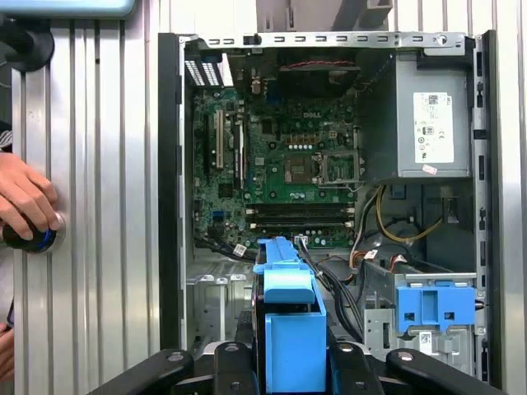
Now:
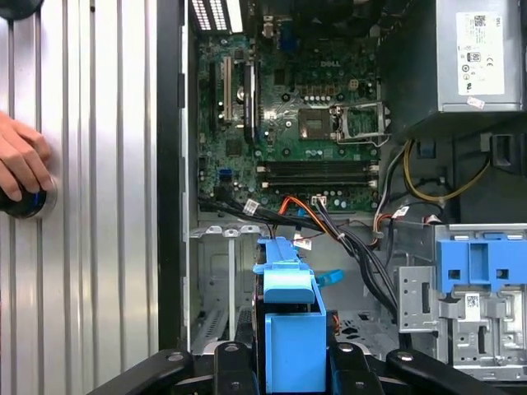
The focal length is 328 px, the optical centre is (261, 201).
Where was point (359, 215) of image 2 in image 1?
[337, 250]
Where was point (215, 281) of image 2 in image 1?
[208, 309]
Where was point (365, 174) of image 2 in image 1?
[342, 215]
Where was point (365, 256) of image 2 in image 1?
[339, 292]
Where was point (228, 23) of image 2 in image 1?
[220, 80]
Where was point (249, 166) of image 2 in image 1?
[240, 207]
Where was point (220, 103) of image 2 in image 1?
[213, 151]
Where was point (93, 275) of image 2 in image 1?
[98, 303]
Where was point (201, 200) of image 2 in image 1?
[196, 240]
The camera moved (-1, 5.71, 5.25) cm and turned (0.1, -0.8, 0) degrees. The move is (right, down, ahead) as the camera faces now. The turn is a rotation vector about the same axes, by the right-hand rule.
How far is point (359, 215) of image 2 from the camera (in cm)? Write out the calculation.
Match in image 1: (337, 250)
Lens distortion: small
Without the rotation = (337, 250) rotated by (-0.1, 0.8, 0) degrees = (342, 251)
Shift in y = 251 - 215 = 36 px
Pixels from centre = 251 - 201 = 50 px
Depth = (focal length * move down - pixels from centre * move ahead) / shift = (328 * 5.71 - 50 * 5.25) / 36 = (1872.88 - 262.5) / 36 = 1610.38 / 36 = 44.7 cm
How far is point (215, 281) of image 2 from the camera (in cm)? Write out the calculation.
Match in image 1: (208, 309)
Lens distortion: small
Without the rotation = (208, 309) rotated by (-0.1, 0.8, 0) degrees = (213, 309)
Shift in y = 309 - 281 = 28 px
Pixels from centre = 309 - 201 = 108 px
Depth = (focal length * move down - pixels from centre * move ahead) / shift = (328 * 5.71 - 108 * 5.25) / 28 = (1872.88 - 567) / 28 = 1305.88 / 28 = 46.6 cm
